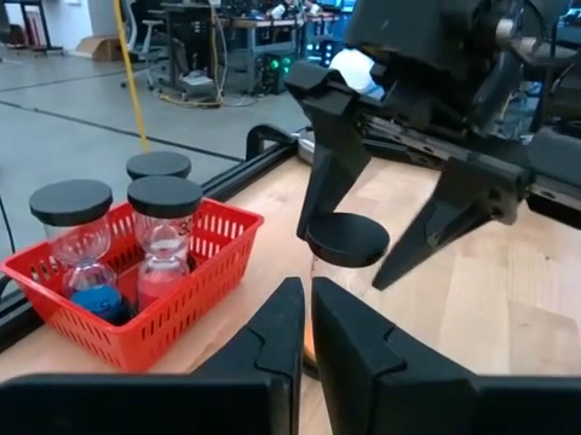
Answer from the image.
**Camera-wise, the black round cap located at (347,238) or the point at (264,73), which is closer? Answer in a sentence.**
Between the black round cap located at (347,238) and the point at (264,73), the one more in the foreground is the black round cap located at (347,238).

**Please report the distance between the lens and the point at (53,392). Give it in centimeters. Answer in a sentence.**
From the lens, the point at (53,392) is about 3.4 centimeters away.

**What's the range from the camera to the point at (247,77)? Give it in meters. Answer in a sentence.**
Seen from the camera, the point at (247,77) lies at a depth of 4.022 meters.

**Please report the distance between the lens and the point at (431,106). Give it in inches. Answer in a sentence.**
From where the picture was taken, the point at (431,106) is about 7.7 inches away.

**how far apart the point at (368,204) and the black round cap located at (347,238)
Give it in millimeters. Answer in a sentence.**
The vector from the point at (368,204) to the black round cap located at (347,238) has a length of 270 millimeters.

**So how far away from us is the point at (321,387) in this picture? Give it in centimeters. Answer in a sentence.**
The range from the camera to the point at (321,387) is 24.3 centimeters.

